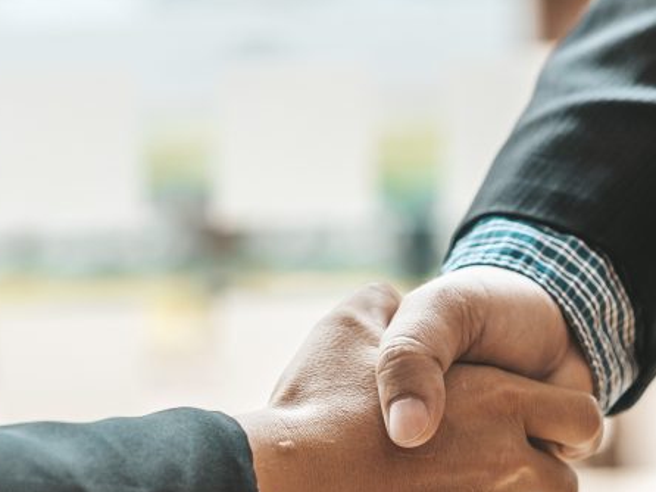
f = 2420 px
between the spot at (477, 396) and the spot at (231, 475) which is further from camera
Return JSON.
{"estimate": "spot at (477, 396)"}
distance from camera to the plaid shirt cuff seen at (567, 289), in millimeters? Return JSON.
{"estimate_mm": 844}
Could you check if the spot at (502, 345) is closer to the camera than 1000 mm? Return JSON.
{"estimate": true}
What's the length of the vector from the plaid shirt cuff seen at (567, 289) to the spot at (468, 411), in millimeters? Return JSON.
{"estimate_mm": 60}
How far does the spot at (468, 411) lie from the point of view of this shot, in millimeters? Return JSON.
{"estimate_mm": 822}
